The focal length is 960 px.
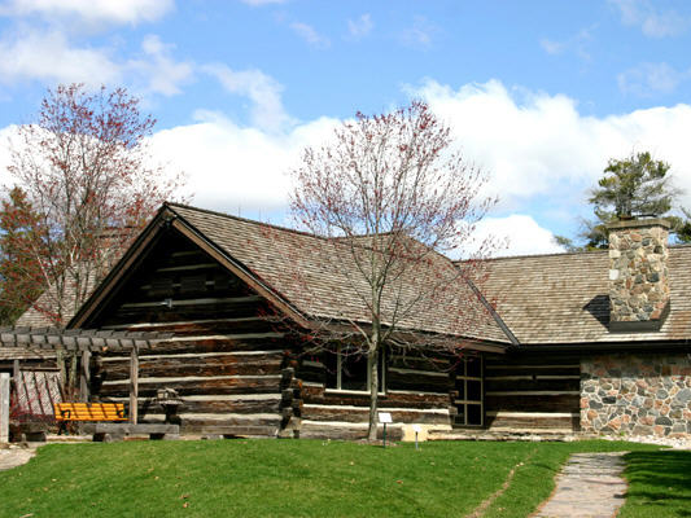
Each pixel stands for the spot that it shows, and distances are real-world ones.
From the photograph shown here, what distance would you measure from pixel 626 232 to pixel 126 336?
13.9m

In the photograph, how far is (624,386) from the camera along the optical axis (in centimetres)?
2570

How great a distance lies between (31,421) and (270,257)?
6.70m

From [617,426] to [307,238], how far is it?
9671mm

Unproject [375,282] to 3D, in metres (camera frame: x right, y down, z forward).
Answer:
(0.68, 0.54, 21.74)

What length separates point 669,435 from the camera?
24.7m

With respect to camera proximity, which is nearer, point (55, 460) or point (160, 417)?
point (55, 460)

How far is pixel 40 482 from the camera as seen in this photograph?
15.5 m

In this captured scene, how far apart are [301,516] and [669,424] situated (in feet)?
50.2

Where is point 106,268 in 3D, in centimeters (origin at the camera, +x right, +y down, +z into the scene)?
(-811, 33, 3269)

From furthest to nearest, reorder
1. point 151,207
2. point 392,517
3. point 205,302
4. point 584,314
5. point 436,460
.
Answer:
point 151,207
point 584,314
point 205,302
point 436,460
point 392,517

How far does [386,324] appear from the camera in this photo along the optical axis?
900 inches

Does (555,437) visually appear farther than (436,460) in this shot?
Yes

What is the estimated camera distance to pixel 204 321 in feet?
75.5

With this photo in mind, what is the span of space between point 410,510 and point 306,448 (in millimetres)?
4160

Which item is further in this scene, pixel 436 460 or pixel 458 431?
pixel 458 431

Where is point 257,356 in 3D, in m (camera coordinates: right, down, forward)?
(-2.01, 2.23, 21.87)

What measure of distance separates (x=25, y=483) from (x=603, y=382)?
52.9 feet

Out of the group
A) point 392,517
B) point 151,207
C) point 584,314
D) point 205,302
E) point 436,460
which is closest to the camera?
point 392,517

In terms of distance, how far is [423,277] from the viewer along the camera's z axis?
2451 centimetres

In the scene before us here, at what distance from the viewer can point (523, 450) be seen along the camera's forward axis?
68.1 feet

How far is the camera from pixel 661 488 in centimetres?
1479

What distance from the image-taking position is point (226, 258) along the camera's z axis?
21892 millimetres
